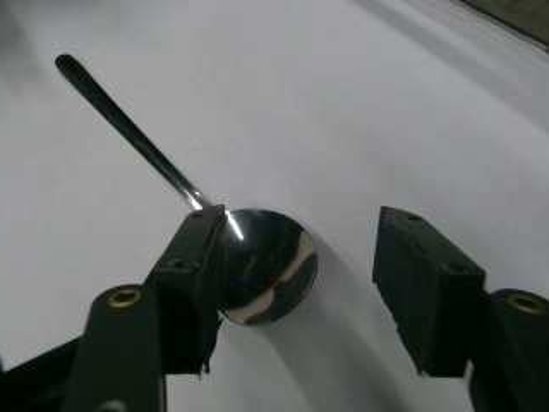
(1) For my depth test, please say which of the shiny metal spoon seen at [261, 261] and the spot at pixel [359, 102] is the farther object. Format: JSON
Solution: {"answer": "spot at pixel [359, 102]"}
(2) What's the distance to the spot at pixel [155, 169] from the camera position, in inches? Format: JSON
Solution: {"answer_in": 6.0}
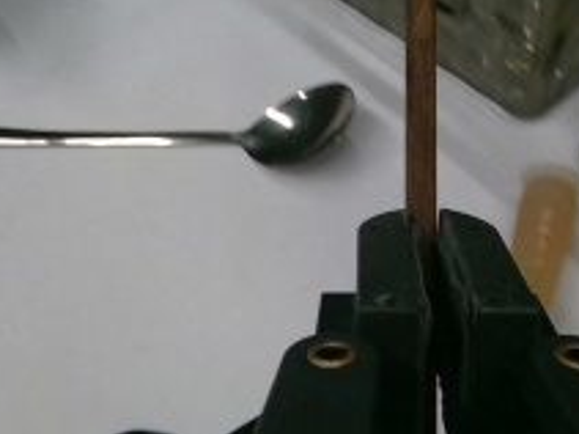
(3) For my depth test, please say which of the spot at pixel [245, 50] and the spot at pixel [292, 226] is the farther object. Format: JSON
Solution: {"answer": "spot at pixel [245, 50]"}
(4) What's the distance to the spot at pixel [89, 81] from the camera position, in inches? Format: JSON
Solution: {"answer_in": 11.3}
